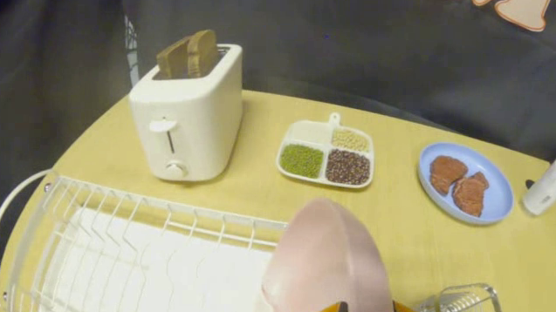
1. How far away from the viewer does the desk located at <547, 272> sit, in cm?
Approximately 28.1 cm.
2. Tell me the distance between point <458, 280> and the desk located at <547, 272>. [cm]
Approximately 20.4 cm.
3. distance from camera to point <463, 98>, in cm?
Approximately 59.6 cm.
4. Now determine: point <175, 245> or point <513, 91>, which is farther from the camera?
Point <513, 91>.
5. How much distance separates the camera from point <284, 120>, in cm?
Approximately 59.0 cm.
6. How far does point <530, 119> lie from the point of view of this shot, in cm?
Approximately 52.9 cm.
7. Let me know the depth of point <458, 280>. [cm]
Approximately 30.1 cm.
